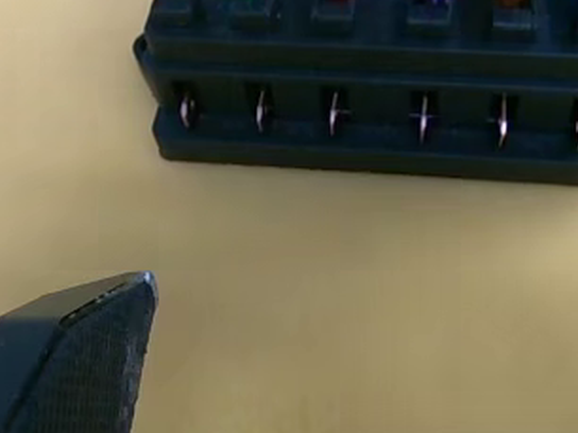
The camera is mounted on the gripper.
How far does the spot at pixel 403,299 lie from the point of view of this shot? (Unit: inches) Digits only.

5.6

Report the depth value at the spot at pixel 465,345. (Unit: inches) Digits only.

5.3

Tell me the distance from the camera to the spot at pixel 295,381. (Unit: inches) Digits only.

5.3

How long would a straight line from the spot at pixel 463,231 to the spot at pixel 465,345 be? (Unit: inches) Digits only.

1.0

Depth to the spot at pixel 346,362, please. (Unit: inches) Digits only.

5.3

